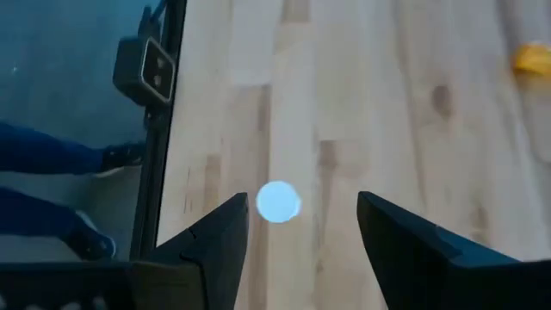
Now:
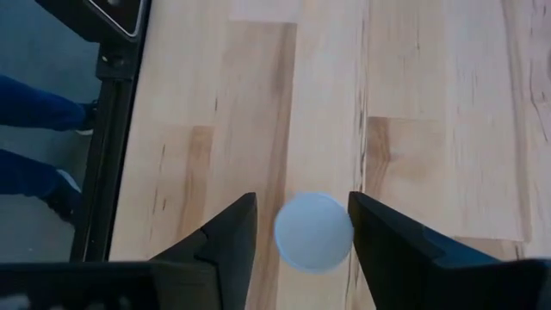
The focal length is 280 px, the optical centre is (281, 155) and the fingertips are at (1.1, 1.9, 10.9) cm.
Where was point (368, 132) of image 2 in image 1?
[320, 150]
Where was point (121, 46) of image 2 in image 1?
[159, 107]
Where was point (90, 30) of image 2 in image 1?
[141, 98]
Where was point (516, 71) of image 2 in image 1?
[410, 106]
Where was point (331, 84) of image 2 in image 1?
[295, 122]
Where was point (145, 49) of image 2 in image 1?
[174, 108]
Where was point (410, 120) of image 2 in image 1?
[346, 141]
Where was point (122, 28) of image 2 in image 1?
[162, 96]
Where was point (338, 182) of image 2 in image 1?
[304, 184]
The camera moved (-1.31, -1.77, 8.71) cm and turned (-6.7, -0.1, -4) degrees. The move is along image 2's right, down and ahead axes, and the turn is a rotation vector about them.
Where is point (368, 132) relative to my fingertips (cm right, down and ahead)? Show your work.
Same point in image 1: (320, 150)
Lens distortion: small
Without the rotation = (320, 150) rotated by (6.7, 0.1, 4) degrees = (322, 120)
Shift in x = 322 - 368 = -46 px
Pixels from centre = 322 - 281 = 41 px
Depth = (focal length × move right - pixels from centre × move ahead) / shift = (280 × (-1.31) - 41 × 8.71) / (-46) = (-366.8 - 357.11) / (-46) = -723.91 / (-46) = 15.7 cm
Right of the camera = (x - centre x) × depth / focal length = (368 - 281) × 15.7 / 280 = 4.9 cm
Down from the camera = (y - centre y) × depth / focal length = (132 - 155) × 15.7 / 280 = -1.3 cm
From the fingertips = (right, down, depth) - fingertips = (4.9, -1.3, 15.7) - (1.1, 1.9, 10.9) = (3.8, -3.2, 4.8) cm
Would closing now pinch that exact spot? no
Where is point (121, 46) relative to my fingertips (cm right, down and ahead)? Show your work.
Same point in image 1: (159, 107)
Lens distortion: small
Without the rotation = (159, 107) rotated by (6.7, 0.1, 4) degrees = (161, 64)
Shift in x = 161 - 121 = 40 px
Pixels from centre = 161 - 281 = -120 px
Depth = (focal length × move right - pixels from centre × move ahead) / shift = (280 × (-1.31) - (-120) × 8.71) / 40 = (-366.8 - (-1045.2)) / 40 = 678.4 / 40 = 17.0 cm
Right of the camera = (x - centre x) × depth / focal length = (121 - 281) × 17.0 / 280 = -9.7 cm
Down from the camera = (y - centre y) × depth / focal length = (46 - 155) × 17.0 / 280 = -6.6 cm
From the fingertips = (right, down, depth) - fingertips = (-9.7, -6.6, 17.0) - (1.1, 1.9, 10.9) = (-10.8, -8.5, 6.1) cm
Would closing now pinch that exact spot? no
